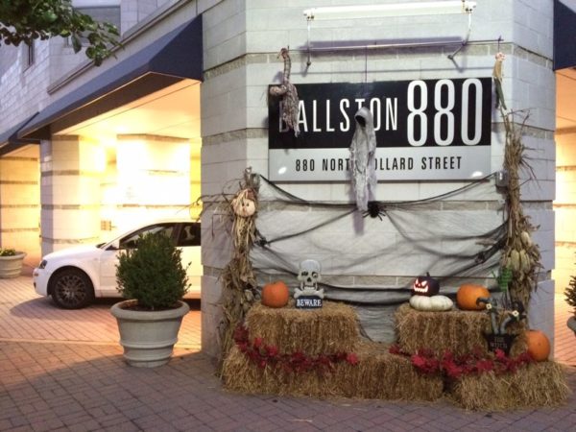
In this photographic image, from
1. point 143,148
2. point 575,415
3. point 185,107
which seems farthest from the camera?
point 143,148

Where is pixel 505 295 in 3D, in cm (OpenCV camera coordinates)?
(229, 83, 566)

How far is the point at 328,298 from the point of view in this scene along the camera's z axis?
5965 mm

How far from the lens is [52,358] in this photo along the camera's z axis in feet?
22.3

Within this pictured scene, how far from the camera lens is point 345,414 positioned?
4.96 meters

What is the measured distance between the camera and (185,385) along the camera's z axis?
18.8ft

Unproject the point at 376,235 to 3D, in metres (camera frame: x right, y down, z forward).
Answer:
(0.98, 0.22, 5.92)

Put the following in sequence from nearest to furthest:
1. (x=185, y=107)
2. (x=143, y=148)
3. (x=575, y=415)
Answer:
(x=575, y=415) → (x=185, y=107) → (x=143, y=148)

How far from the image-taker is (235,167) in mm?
6379

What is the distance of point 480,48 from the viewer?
226 inches

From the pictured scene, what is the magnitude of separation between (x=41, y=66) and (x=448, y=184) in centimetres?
1199

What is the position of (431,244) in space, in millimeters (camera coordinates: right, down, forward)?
(1556, 307, 5824)

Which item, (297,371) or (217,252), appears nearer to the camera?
(297,371)

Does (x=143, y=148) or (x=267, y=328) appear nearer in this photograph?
(x=267, y=328)

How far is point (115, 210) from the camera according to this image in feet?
40.9

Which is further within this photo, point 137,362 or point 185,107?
point 185,107

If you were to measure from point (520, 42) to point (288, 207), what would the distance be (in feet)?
10.2

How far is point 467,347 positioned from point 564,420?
100 centimetres

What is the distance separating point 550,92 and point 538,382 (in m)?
3.35

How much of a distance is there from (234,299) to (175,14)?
4278 millimetres

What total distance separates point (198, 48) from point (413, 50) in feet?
8.91

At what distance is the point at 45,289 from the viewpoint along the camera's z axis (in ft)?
32.3

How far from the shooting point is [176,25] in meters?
7.62
